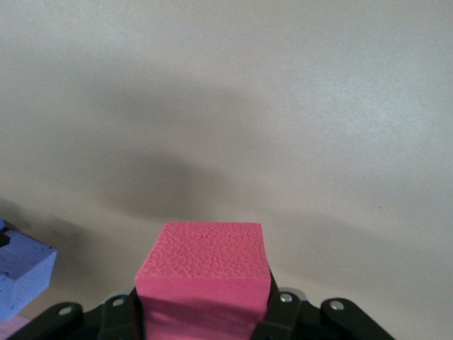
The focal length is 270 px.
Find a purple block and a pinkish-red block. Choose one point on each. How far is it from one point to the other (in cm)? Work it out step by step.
Purple block: pixel (27, 260), depth ≈ 29.6 cm
Pinkish-red block: pixel (203, 278), depth ≈ 10.9 cm
Difference in the image plane ≈ 21.7 cm
Depth difference = 29.6 − 10.9 = 18.7 cm
Total distance = √(difference in the image plane² + depth difference²) = √(21.7² + 18.7²) = 28.6 cm
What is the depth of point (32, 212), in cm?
32.0
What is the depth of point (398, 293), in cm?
30.5
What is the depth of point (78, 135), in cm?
28.9
